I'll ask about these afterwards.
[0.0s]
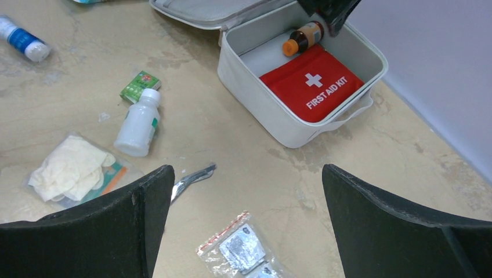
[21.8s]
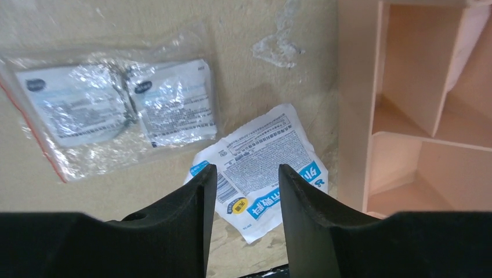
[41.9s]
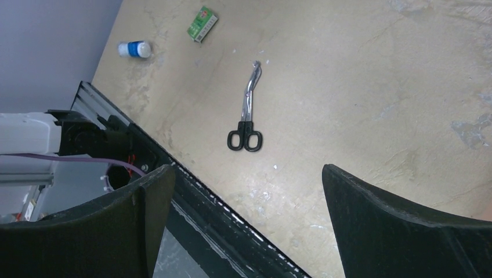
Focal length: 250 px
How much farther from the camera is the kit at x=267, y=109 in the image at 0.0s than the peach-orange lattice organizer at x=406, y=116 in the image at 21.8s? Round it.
23 cm
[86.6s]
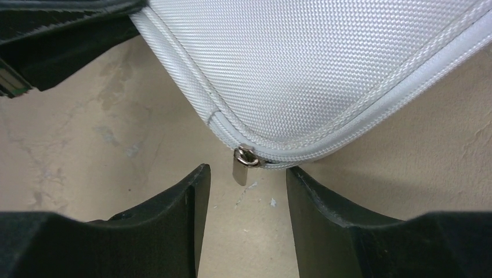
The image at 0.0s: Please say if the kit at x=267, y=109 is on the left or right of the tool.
right
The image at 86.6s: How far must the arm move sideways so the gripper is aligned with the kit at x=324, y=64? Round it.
right 3 cm
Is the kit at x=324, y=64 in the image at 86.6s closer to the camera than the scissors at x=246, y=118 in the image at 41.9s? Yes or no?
yes
